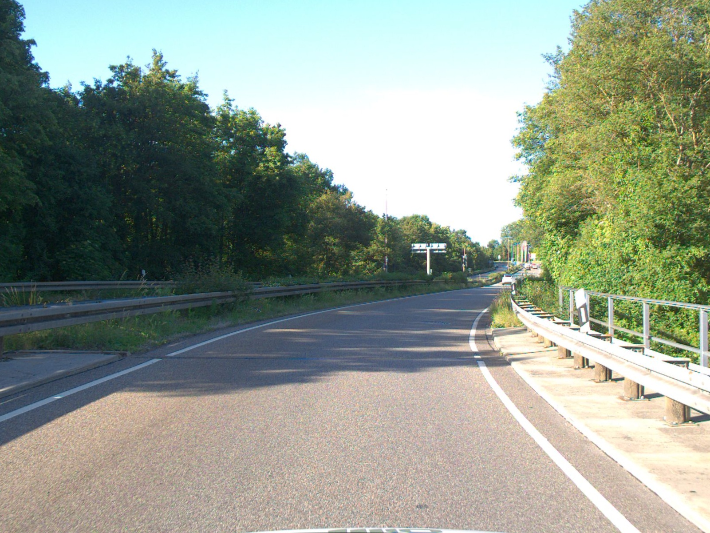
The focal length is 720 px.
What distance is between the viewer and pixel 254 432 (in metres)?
6.59

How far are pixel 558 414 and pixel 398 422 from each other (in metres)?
1.93

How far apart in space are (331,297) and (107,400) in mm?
21011

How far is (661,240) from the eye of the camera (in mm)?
17190

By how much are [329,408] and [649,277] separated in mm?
12062

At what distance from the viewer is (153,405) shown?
7.40m

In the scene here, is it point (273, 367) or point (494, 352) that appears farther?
point (494, 352)

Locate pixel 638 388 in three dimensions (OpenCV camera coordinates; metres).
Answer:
(3.27, 1.34, 8.32)

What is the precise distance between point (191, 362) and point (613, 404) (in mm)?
5982

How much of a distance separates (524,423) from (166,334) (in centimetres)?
795

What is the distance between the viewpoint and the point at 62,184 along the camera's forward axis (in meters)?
30.5

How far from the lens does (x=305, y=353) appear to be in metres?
12.6

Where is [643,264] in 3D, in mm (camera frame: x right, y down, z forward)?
(7042, -40, 17550)

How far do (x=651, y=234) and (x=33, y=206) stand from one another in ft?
79.8

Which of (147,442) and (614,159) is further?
(614,159)

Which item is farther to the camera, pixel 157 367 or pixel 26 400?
pixel 157 367

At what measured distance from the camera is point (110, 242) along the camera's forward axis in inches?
1352

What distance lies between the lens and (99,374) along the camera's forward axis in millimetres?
9251

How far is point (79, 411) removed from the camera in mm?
7092

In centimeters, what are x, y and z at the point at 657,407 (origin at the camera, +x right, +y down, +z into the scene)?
(326, 144, 776)

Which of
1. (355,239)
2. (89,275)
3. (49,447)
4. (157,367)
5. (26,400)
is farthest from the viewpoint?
(355,239)

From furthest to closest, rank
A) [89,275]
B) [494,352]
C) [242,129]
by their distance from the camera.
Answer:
[242,129] > [89,275] > [494,352]

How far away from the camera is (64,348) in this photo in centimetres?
1104
